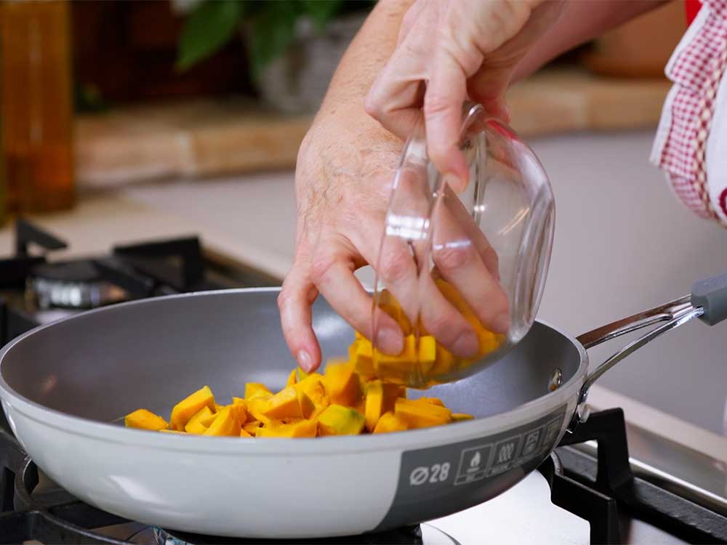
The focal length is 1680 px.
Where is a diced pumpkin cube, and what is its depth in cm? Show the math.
Pixel: (289, 429)
Opposite edges: (257, 432), (317, 427)
Size in pixels = sqrt((317 - 257)^2 + (432 - 427)^2) = 60 px
Real size ≈ 2.7 cm
Depth = focal length * real size / size in pixels = 1680 * 2.7 / 60 = 75.6 cm
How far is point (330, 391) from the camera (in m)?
0.804
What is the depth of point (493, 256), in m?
0.786
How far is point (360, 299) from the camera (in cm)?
78.5
